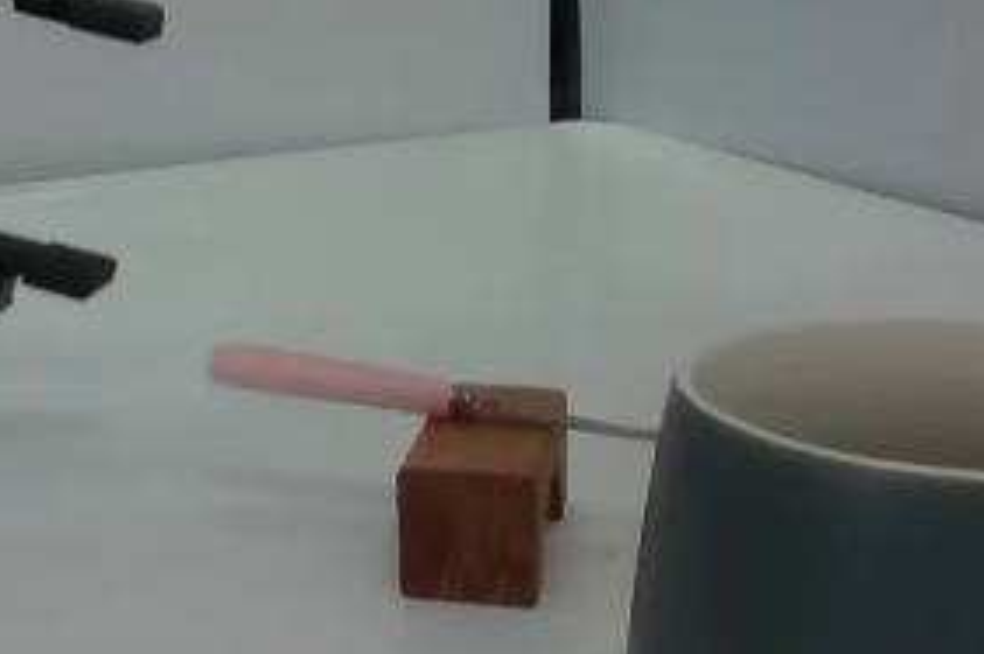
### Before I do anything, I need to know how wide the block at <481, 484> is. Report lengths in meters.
0.034 meters.

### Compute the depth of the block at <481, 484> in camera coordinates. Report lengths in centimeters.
44.3 centimeters.

